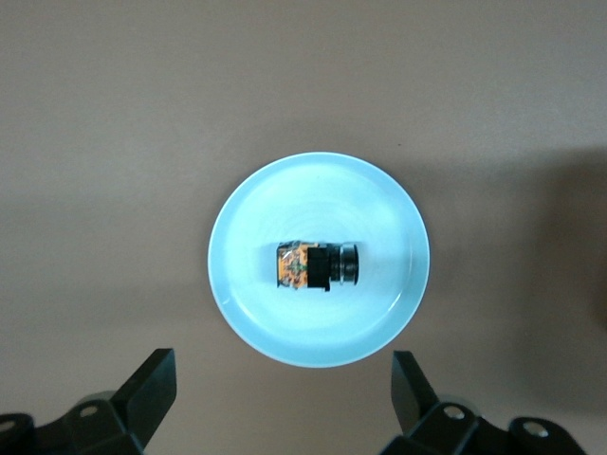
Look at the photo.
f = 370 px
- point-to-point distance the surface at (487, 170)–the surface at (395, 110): 97 mm
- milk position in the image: can't see any milk
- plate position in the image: (285, 193)
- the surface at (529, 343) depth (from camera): 348 mm
